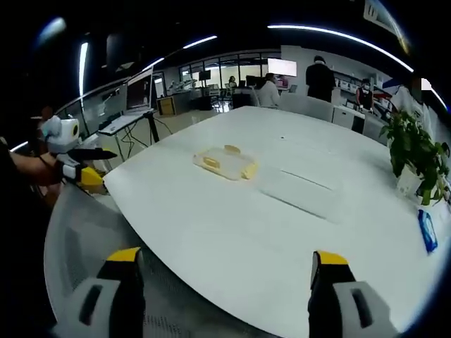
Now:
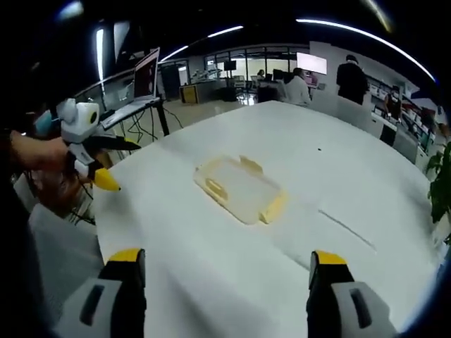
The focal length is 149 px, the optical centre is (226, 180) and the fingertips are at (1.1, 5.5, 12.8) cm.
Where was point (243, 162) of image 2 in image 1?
[226, 148]
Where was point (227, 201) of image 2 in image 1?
[219, 169]
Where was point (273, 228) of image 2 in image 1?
[252, 181]
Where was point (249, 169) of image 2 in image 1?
[230, 151]
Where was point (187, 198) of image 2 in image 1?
[191, 172]
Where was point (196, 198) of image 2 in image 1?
[198, 171]
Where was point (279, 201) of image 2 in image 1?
[254, 166]
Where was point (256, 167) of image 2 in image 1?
[235, 149]
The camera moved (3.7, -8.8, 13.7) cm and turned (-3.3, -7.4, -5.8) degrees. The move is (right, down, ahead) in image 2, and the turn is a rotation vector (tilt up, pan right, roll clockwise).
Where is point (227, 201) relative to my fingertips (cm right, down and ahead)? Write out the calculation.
In image 1: (219, 169)
Lens distortion: small
Corrected for the turn = (219, 169) rotated by (3.3, 7.4, 5.8) degrees = (240, 161)
Shift in y = 161 - 201 = -40 px
Pixels from centre = 161 - 180 = -19 px
Depth = (focal length * move down - pixels from centre * move ahead) / shift = (149 * (-8.8) - (-19) * 13.7) / (-40) = (-1311.2 - (-260.3)) / (-40) = -1050.9 / (-40) = 26.3 cm
Right of the camera = (x - centre x) * depth / focal length = (227 - 226) * 26.3 / 149 = 0.2 cm
Down from the camera = (y - centre y) * depth / focal length = (201 - 180) * 26.3 / 149 = 3.7 cm
Offset = (right, down, depth) - fingertips = (0.2, 3.7, 26.3) - (1.1, 5.5, 12.8) = (-0.9, -1.8, 13.5) cm
Would closing now pinch that exact spot? no
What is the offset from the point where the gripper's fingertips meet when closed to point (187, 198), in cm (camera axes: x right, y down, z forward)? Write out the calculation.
In image 1: (191, 172)
Lens distortion: small
Corrected for the turn = (191, 172) rotated by (3.3, 7.4, 5.8) degrees = (212, 161)
Shift in y = 161 - 198 = -37 px
Pixels from centre = 161 - 180 = -19 px
Depth = (focal length * move down - pixels from centre * move ahead) / shift = (149 * (-8.8) - (-19) * 13.7) / (-37) = (-1311.2 - (-260.3)) / (-37) = -1050.9 / (-37) = 28.4 cm
Right of the camera ~ -7.6 cm
Down from the camera ~ 3.6 cm
Offset = (right, down, depth) - fingertips = (-7.6, 3.6, 28.4) - (1.1, 5.5, 12.8) = (-8.7, -1.9, 15.6) cm
Would closing now pinch that exact spot? no
